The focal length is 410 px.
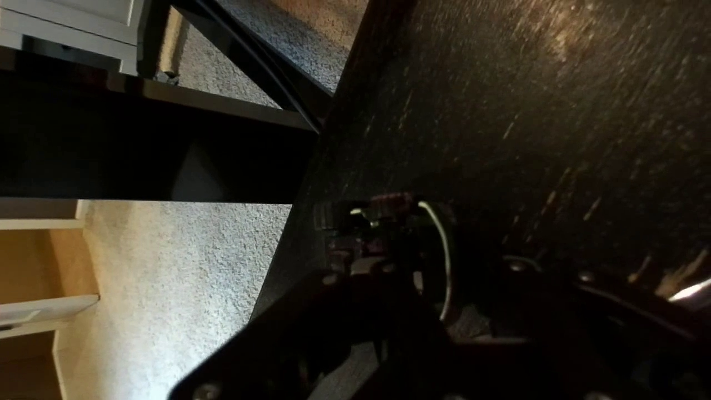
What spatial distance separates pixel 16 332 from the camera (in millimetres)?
2044

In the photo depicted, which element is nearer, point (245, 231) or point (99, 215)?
point (245, 231)

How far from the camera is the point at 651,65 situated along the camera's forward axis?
0.486 ft

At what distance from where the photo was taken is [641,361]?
0.338 ft

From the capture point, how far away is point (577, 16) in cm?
16.5

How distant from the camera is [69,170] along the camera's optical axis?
32.2 cm

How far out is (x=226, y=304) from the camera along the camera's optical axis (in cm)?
110.4

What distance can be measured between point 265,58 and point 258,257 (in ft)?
2.546

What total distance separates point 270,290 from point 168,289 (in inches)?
48.03

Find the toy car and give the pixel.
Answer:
[383,221]

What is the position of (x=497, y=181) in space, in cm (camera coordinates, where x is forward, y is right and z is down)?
(18.7, 6.4, -1.0)

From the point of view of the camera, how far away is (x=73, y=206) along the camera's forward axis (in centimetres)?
202.2

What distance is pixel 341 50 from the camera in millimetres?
817

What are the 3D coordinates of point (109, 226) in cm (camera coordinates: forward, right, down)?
(178.5, -108.9, 10.2)

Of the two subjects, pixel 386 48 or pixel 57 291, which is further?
pixel 57 291

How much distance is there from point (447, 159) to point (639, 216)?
3.31 inches

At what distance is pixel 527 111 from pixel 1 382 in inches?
108.97

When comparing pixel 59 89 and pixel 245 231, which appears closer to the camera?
pixel 59 89
